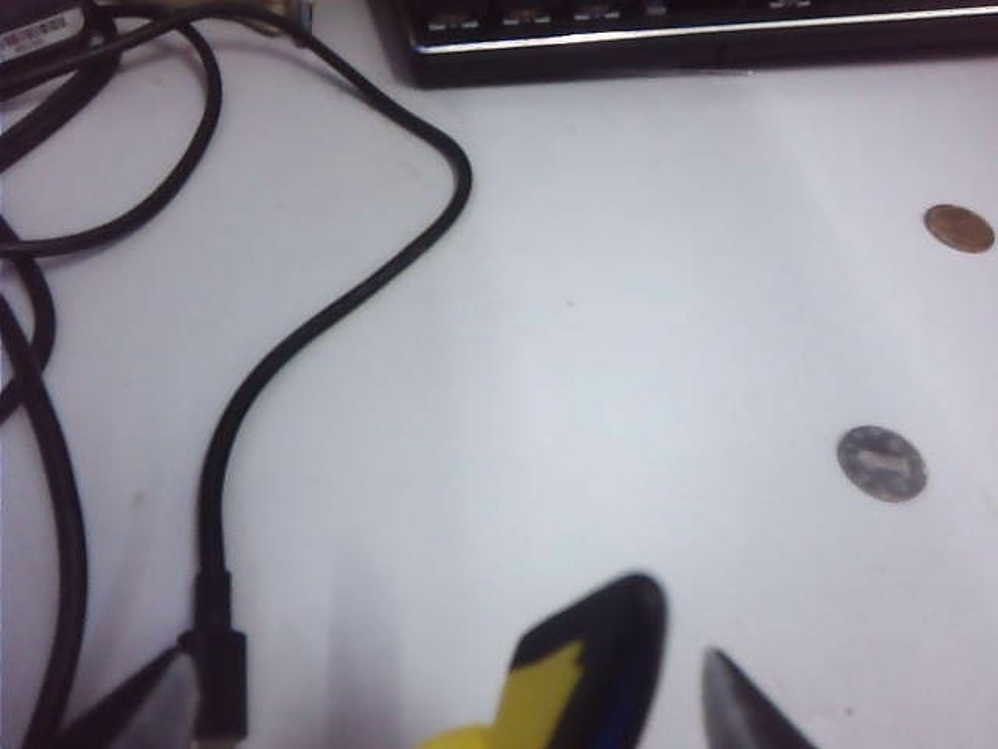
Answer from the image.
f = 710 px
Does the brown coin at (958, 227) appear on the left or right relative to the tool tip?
Right.
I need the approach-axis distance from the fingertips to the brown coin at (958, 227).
Roughly 14.4 centimeters ahead of the tips.
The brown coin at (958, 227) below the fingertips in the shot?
No.
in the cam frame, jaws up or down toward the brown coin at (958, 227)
In the picture, up.
